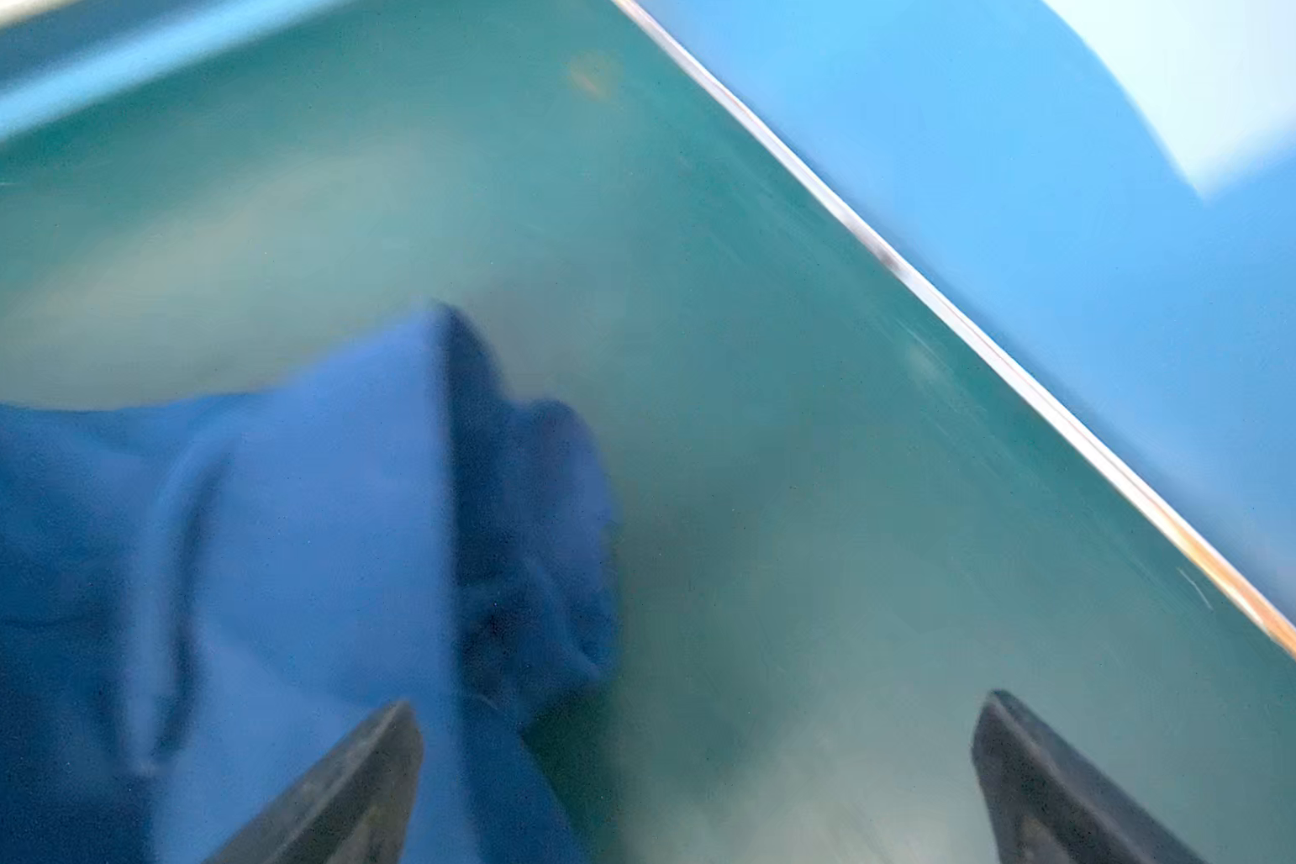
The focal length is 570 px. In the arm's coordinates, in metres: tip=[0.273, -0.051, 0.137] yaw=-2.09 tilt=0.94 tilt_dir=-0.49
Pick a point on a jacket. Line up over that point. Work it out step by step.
Jacket: pixel (290, 536)
Going straight down, the gripper lands at: (691, 720)
Gap right in the picture ≈ -0.102 m
Gap up in the picture ≈ 0.042 m
Picture right, in the arm's axes = (cos(yaw), sin(yaw)) = (cos(-2.09), sin(-2.09)) = (-0.496, -0.868)
Picture up, in the arm's axes = (-sin(yaw), cos(yaw)) = (0.868, -0.496)
Move = gap right * picture right + gap up * picture up = -0.102 * (-0.496, -0.868) + 0.042 * (0.868, -0.496) = (0.087, 0.068) m
Target = tip + move = (0.273, -0.051) + (0.087, 0.068) = (0.360, 0.017) m
Length of the move = sqrt(0.087^2 + 0.068^2) = 0.110 m
Lined up before the move (within 0.02 m)? 0.110 >= 0.02, so no
